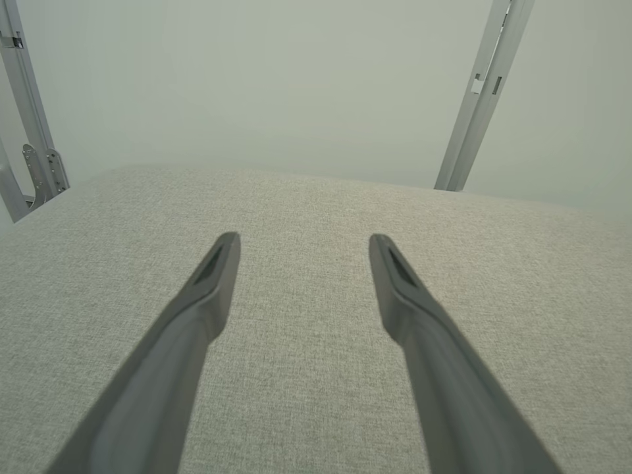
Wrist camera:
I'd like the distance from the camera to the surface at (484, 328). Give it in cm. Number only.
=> 25.1
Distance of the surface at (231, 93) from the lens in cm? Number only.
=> 68.1
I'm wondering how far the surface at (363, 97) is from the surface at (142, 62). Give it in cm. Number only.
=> 48.1
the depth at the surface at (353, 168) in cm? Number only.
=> 77.2
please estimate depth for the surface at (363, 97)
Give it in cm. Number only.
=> 68.4
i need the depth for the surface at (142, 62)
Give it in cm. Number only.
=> 64.6
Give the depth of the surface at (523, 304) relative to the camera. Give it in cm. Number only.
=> 27.6
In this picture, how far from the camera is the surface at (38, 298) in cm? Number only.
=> 22.6
